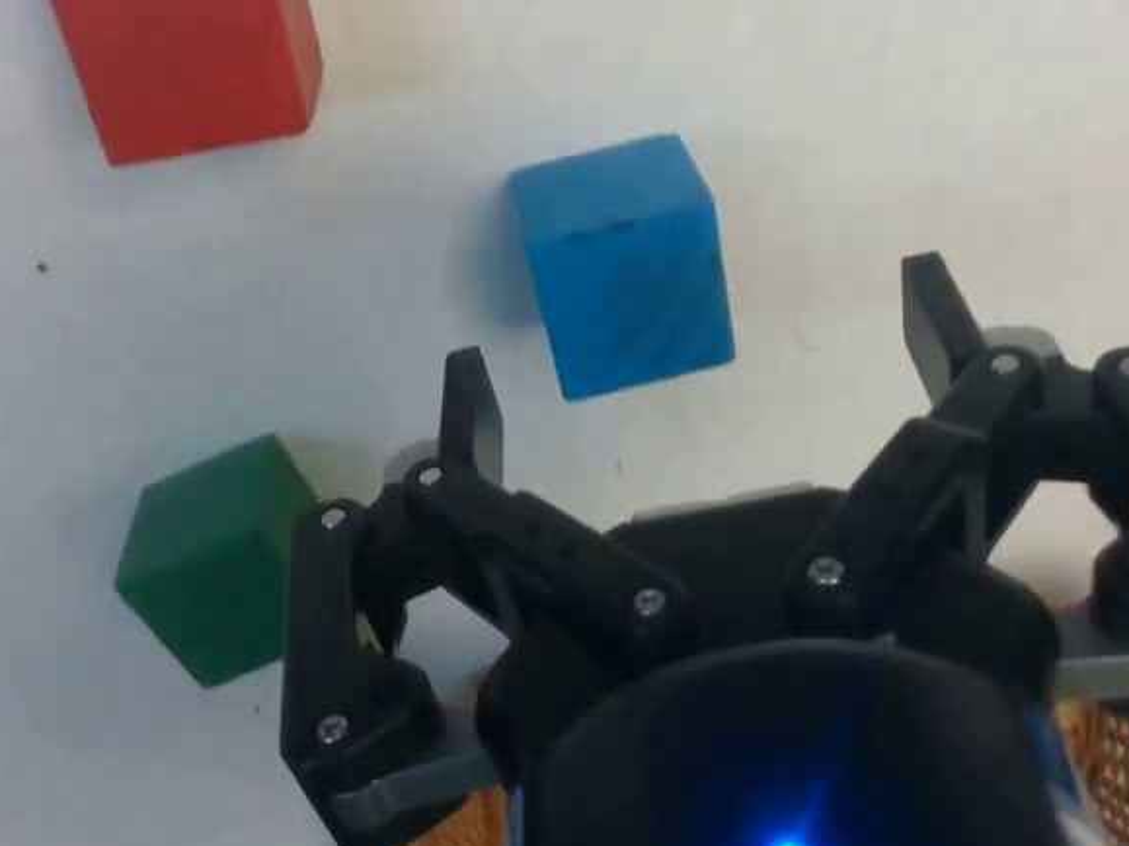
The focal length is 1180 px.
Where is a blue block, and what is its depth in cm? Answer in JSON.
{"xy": [617, 223], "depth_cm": 29.4}
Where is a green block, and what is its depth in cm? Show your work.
Location: (201, 570)
Edge pixels: (186, 668), (236, 449)
Size in pixels = √((236 − 186)² + (668 − 449)²) = 225 px
Actual size ≈ 7.0 cm
Depth = focal length × actual size ÷ size in pixels = 1180 × 7.0 ÷ 225 = 36.7 cm
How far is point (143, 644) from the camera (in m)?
0.428
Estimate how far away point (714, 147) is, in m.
0.340
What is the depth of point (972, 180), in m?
0.352
